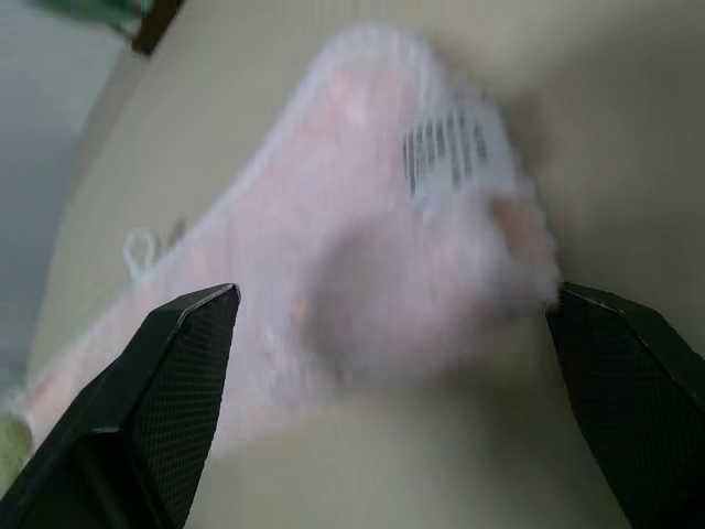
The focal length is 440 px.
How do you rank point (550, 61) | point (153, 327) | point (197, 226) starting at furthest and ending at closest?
point (197, 226)
point (550, 61)
point (153, 327)

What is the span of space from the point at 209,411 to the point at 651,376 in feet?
0.24

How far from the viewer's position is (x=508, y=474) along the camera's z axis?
0.09 meters

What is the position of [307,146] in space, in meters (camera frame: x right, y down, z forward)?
(-0.014, -0.041, 0.151)

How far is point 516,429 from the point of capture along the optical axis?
0.09 m

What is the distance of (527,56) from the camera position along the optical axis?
0.10 metres

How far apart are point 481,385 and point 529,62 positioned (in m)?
0.08

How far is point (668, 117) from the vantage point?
0.272 ft

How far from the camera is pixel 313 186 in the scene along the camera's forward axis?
142 mm

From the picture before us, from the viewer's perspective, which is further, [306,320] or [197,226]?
[197,226]

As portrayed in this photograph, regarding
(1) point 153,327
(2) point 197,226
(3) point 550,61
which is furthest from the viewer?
(2) point 197,226

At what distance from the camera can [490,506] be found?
0.09 m

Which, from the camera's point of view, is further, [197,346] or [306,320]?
[306,320]

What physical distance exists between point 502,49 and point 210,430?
11.1cm

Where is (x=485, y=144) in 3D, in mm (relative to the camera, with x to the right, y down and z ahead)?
(29, -25, 90)

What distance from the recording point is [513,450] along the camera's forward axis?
0.291 feet

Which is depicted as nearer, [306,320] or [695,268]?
[695,268]

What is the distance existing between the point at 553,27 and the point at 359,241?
0.227ft

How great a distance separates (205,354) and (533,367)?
2.59 inches

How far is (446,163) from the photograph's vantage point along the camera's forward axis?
0.289 feet

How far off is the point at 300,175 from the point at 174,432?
103 millimetres

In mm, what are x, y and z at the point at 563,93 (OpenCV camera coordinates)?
(48, -38, 96)

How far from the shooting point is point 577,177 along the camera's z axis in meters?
0.09
